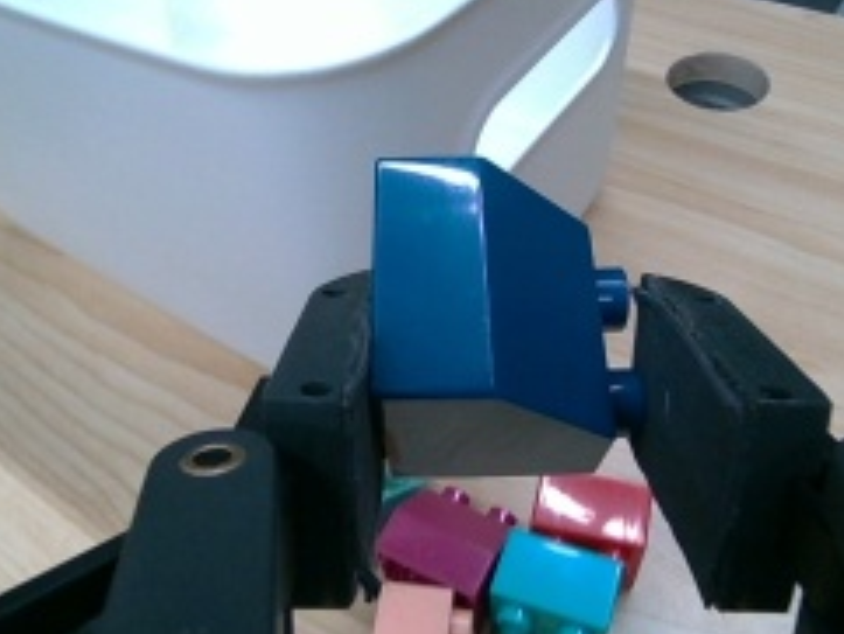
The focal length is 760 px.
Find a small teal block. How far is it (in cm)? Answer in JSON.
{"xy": [558, 583], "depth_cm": 19.7}
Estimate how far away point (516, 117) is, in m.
0.348
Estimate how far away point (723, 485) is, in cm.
7.7
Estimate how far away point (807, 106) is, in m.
0.363
